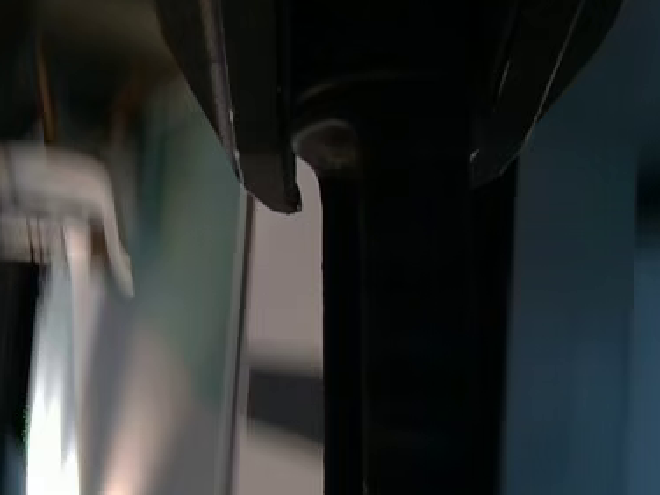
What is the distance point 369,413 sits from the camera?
67mm

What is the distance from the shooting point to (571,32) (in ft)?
0.237

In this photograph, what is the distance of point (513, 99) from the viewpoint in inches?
3.15

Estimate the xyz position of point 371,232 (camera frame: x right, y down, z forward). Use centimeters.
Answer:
(0.4, -0.1, 6.8)

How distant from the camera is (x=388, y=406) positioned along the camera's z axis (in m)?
0.066

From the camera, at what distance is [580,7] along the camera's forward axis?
7.0 centimetres

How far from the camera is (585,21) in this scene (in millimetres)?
72

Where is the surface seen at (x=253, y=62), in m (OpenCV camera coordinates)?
(-0.007, -0.018, 0.069)

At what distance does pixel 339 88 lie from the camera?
0.072 metres

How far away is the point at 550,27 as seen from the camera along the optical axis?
0.071 metres

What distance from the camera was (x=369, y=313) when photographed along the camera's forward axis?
2.65 inches
